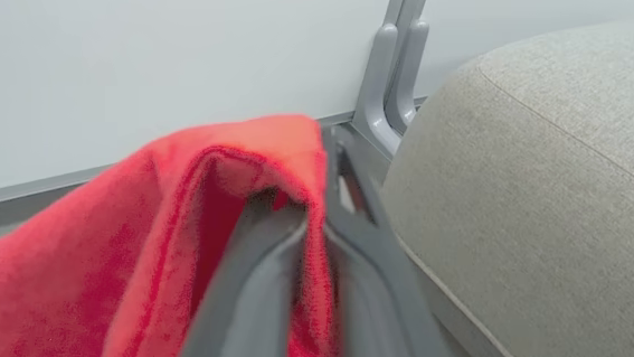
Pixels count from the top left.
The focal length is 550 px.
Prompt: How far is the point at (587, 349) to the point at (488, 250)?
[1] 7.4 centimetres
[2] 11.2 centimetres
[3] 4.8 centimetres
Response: 2

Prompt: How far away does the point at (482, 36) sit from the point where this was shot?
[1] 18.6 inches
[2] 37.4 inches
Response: 2

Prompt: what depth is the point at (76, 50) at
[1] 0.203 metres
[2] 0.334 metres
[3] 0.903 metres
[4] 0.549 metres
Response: 4

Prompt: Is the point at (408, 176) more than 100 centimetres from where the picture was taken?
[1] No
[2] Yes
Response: 1

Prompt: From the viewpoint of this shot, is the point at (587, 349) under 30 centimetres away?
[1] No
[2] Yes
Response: 1

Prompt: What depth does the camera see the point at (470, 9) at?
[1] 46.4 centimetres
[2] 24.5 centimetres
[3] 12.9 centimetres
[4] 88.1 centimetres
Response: 4

